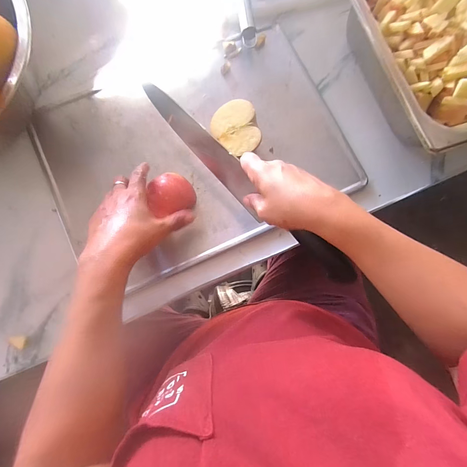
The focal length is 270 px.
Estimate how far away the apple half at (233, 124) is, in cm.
41.9
